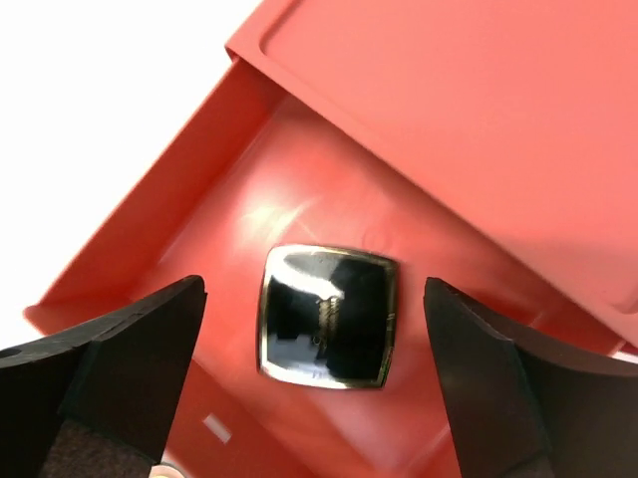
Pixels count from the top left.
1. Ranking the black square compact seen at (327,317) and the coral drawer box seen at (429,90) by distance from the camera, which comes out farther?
the black square compact
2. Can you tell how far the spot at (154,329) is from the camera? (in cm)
approx. 10.9 centimeters
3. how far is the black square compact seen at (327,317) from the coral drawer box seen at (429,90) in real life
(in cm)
approx. 10.9 centimeters
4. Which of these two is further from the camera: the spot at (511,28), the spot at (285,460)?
the spot at (285,460)
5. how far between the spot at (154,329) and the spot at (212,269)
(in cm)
approx. 10.7 centimeters
